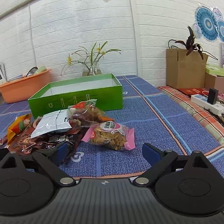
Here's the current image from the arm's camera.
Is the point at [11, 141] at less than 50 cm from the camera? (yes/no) yes
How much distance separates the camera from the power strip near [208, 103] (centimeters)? Roughly 46.1 cm from the viewpoint.
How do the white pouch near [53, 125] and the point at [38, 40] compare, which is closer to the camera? The nearer one is the white pouch near [53, 125].
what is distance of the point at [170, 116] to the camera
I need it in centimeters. It's roughly 31.0 cm from the lens.
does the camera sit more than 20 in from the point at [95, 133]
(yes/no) no
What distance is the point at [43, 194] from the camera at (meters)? About 0.041 m from the camera.
